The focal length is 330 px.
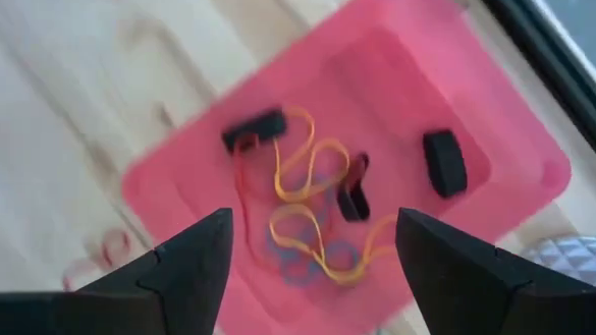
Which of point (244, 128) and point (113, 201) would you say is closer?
point (244, 128)

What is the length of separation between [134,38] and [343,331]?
317 mm

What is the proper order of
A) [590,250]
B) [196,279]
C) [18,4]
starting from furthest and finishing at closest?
[18,4]
[590,250]
[196,279]

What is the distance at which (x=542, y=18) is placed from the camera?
0.281 meters

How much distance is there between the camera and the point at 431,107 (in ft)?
0.948

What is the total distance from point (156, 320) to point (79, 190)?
288 mm

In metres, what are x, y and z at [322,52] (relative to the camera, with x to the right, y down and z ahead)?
(0.021, -0.099, 0.286)

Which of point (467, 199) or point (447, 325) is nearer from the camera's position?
point (447, 325)

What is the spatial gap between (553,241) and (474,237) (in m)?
0.262

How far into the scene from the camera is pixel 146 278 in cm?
6.1

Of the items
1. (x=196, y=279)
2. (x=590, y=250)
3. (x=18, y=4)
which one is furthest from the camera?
(x=18, y=4)

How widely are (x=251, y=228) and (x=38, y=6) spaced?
27.5 centimetres

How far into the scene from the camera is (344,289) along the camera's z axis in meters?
0.288

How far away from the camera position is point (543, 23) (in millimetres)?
281

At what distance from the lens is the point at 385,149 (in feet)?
0.947

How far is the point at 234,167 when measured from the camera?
0.942 ft

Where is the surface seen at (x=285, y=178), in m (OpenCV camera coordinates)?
(-0.011, 0.010, 0.286)

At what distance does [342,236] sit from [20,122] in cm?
30.4

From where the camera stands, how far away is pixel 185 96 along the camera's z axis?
28.9 centimetres

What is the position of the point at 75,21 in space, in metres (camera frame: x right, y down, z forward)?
(-0.198, -0.130, 0.288)

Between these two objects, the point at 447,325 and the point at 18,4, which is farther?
the point at 18,4

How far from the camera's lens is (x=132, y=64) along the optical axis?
11.35 inches

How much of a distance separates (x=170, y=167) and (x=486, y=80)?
0.285 meters
